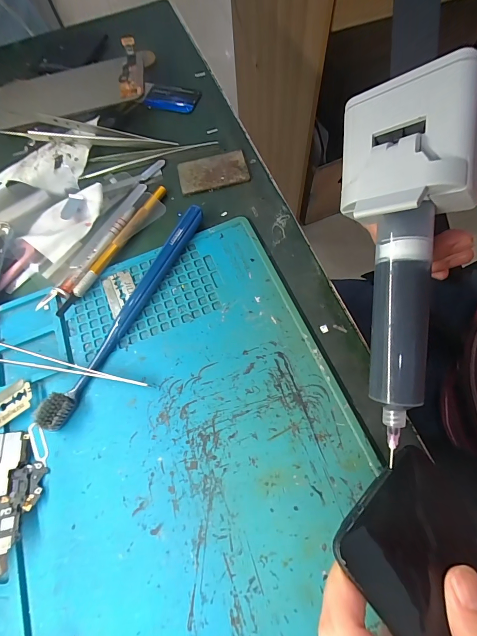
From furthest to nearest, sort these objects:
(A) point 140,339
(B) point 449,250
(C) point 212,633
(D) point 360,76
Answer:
1. (D) point 360,76
2. (A) point 140,339
3. (B) point 449,250
4. (C) point 212,633

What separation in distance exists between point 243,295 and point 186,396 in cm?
8.2

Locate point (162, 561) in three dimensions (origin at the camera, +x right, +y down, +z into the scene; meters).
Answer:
(-0.042, 0.134, 0.175)

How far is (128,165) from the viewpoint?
28.9 cm

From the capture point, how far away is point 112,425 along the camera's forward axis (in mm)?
205

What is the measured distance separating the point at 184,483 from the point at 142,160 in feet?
0.878

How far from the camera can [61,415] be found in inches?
7.68

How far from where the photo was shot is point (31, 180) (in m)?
0.277

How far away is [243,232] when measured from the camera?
10.01 inches

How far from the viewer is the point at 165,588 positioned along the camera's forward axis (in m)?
0.171

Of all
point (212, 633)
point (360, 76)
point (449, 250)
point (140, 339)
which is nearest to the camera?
point (212, 633)

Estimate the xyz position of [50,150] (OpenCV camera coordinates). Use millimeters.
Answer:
(-168, -150, 286)

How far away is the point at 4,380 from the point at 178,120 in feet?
0.917

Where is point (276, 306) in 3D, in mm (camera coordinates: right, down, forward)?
(27, -8, 229)

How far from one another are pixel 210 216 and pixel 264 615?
261mm

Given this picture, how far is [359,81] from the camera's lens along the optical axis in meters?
0.784

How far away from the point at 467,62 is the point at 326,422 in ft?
0.607

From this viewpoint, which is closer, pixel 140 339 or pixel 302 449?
pixel 302 449

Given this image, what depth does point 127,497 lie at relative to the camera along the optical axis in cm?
18.9

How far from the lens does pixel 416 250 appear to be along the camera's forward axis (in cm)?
14.9

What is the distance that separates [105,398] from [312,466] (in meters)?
0.139

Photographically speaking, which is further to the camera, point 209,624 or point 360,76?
point 360,76

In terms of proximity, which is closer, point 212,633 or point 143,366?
point 212,633
